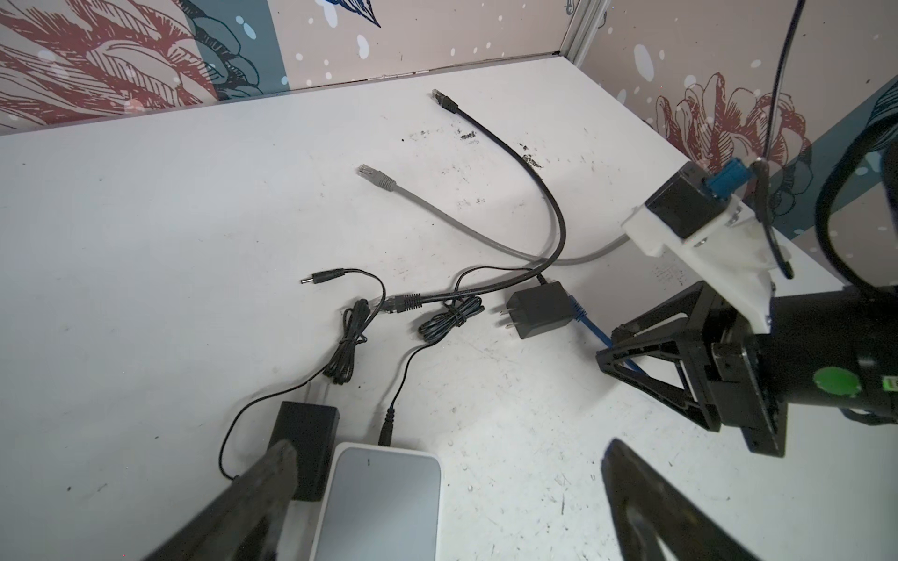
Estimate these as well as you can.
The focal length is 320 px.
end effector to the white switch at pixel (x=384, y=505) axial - 4.7 centimeters.
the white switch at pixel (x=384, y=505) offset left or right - Left 3.5 centimeters.
